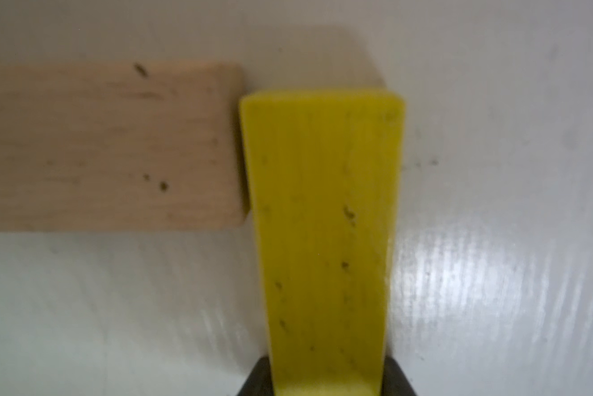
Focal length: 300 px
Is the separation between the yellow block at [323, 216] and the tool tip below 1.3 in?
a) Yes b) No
b
